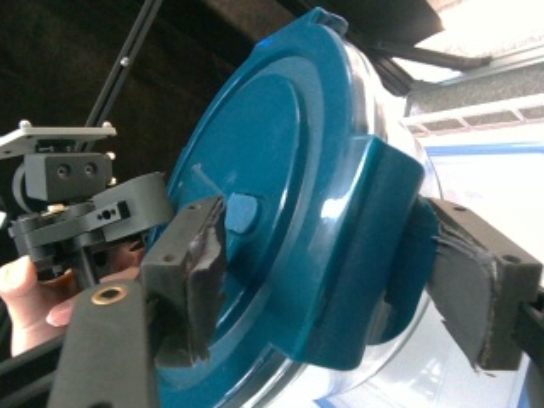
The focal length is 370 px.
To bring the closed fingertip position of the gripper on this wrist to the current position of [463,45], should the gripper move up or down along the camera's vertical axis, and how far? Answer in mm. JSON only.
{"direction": "up", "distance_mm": 583}

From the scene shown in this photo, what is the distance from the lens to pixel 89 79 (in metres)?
1.066

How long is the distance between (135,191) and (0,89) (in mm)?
1054

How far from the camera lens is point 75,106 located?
106.3 centimetres

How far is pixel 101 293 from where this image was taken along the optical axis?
68 millimetres

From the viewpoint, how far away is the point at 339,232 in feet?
0.232

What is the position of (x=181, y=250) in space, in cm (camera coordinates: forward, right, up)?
(7.3, -1.7, -0.9)

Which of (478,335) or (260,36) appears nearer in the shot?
(478,335)

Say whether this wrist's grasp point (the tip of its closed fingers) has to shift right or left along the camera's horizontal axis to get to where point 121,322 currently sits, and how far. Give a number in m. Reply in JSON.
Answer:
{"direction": "left", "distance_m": 0.038}

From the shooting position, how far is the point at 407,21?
4.181 feet

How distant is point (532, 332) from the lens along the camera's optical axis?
0.064 metres

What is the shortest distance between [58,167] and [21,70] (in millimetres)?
955

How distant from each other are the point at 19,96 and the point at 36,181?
0.946 meters

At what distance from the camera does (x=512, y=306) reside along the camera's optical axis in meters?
0.068

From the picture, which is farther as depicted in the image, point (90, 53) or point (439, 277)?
point (90, 53)

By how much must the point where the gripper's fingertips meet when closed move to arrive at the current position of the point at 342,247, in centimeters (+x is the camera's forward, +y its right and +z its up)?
(-4.1, -0.1, -0.2)

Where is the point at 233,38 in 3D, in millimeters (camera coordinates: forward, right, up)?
(1288, -131, 576)

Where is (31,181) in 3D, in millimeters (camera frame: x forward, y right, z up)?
(245, -154, 15)

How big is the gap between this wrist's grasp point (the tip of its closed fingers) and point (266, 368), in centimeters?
4.7

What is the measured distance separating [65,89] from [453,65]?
1242 millimetres

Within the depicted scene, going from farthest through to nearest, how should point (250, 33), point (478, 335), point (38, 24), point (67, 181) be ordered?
point (250, 33), point (38, 24), point (67, 181), point (478, 335)

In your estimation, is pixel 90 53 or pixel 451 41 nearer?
pixel 90 53

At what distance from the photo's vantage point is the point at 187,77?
48.20 inches

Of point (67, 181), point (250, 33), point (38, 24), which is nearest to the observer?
point (67, 181)

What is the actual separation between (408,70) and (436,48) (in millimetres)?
123

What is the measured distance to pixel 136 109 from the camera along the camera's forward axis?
114.2 centimetres

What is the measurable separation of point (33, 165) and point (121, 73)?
923mm
